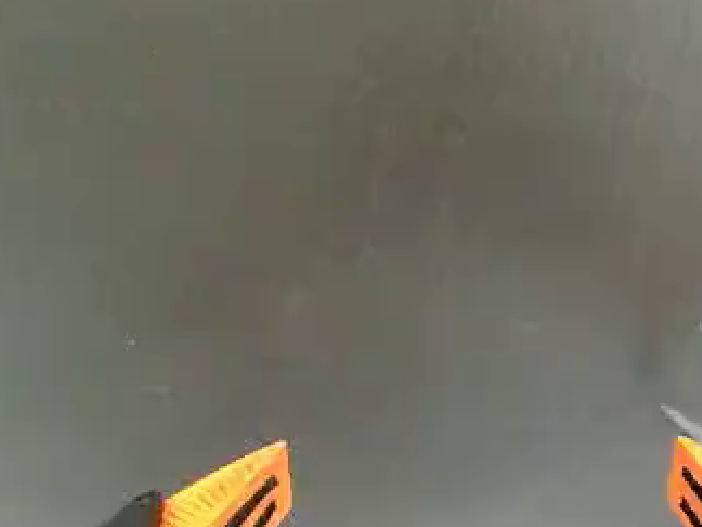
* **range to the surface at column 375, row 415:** 19.7 centimeters
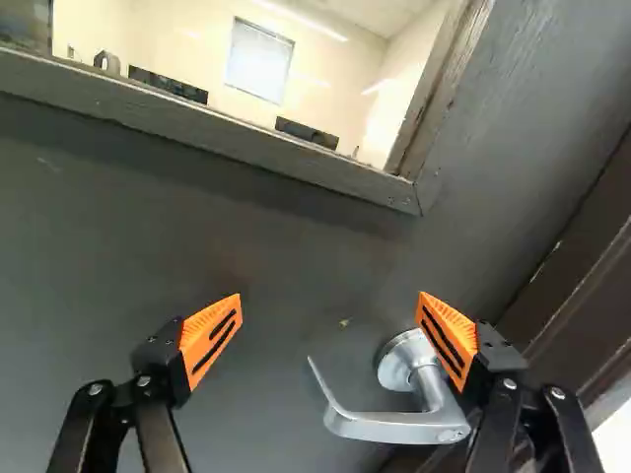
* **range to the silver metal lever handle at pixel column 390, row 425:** 16.9 centimeters
